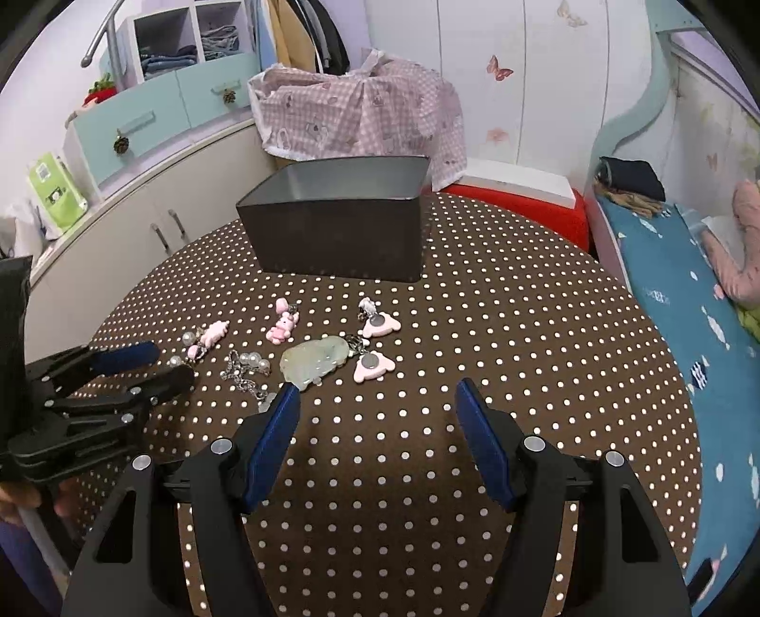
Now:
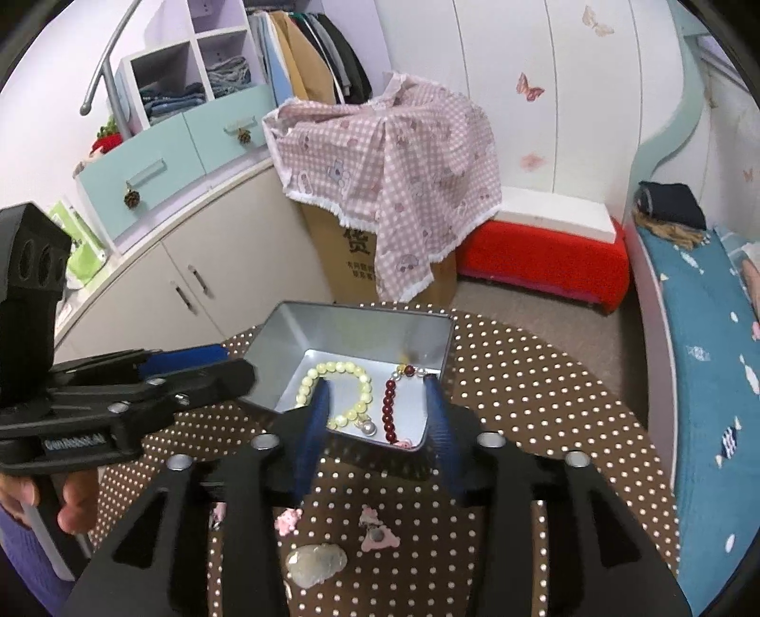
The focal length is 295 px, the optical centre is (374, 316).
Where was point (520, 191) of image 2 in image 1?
[484, 161]
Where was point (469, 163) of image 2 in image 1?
[437, 130]
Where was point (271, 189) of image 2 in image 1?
[250, 145]
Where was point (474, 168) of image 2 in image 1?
[441, 135]
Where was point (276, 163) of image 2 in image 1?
[257, 121]
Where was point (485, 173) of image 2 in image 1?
[451, 142]
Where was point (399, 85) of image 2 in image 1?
[376, 60]
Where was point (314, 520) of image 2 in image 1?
[310, 325]
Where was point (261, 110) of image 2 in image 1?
[247, 74]
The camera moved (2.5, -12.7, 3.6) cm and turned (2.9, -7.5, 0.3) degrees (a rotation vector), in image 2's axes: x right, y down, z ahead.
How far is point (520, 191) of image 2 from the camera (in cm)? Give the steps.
In image 1: (484, 161)
Lens distortion: too large to triangulate
Depth ≈ 114.5 cm
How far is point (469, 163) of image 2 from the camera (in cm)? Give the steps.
In image 1: (437, 130)
Lens distortion: too large to triangulate
Depth ≈ 91.1 cm
